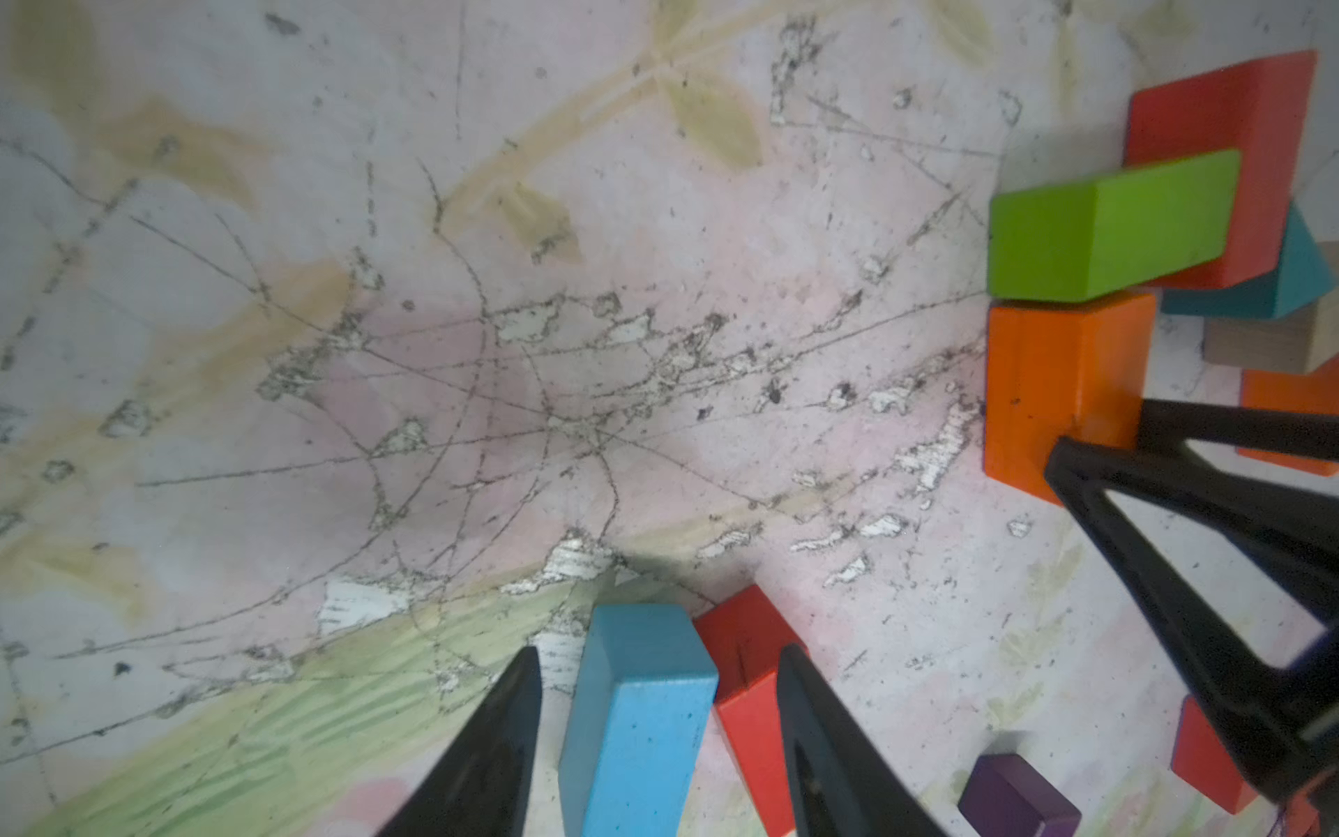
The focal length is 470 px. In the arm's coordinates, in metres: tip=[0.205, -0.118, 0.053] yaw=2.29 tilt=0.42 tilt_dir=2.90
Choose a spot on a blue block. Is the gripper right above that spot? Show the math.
Blue block: pixel (637, 710)
Where the gripper would land: (610, 562)
Error right in the picture ~ -0.001 m
Error up in the picture ~ -0.021 m
Picture right, in the arm's axes = (cos(yaw), sin(yaw)) = (cos(2.29), sin(2.29)) = (-0.659, 0.752)
Picture up, in the arm's axes = (-sin(yaw), cos(yaw)) = (-0.752, -0.659)
Move = error right * picture right + error up * picture up = -0.001 * (-0.659, 0.752) + (-0.021) * (-0.752, -0.659) = (0.016, 0.013) m
Goal = tip + move = (0.205, -0.118) + (0.016, 0.013) = (0.221, -0.105) m
Length of the move = sqrt(0.016**2 + 0.013**2) = 0.021 m
Lined up (within 0.02 m)? 0.021 >= 0.02, so no
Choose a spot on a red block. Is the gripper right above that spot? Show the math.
Red block: pixel (747, 653)
Where the gripper would land: (610, 562)
Error right in the picture ~ 0.033 m
Error up in the picture ~ -0.021 m
Picture right, in the arm's axes = (cos(yaw), sin(yaw)) = (cos(2.29), sin(2.29)) = (-0.659, 0.752)
Picture up, in the arm's axes = (-sin(yaw), cos(yaw)) = (-0.752, -0.659)
Move = error right * picture right + error up * picture up = 0.033 * (-0.659, 0.752) + (-0.021) * (-0.752, -0.659) = (-0.006, 0.039) m
Goal = tip + move = (0.205, -0.118) + (-0.006, 0.039) = (0.199, -0.079) m
Length of the move = sqrt((-0.006)**2 + 0.039**2) = 0.039 m
Lined up (within 0.02 m)? 0.039 >= 0.02, so no
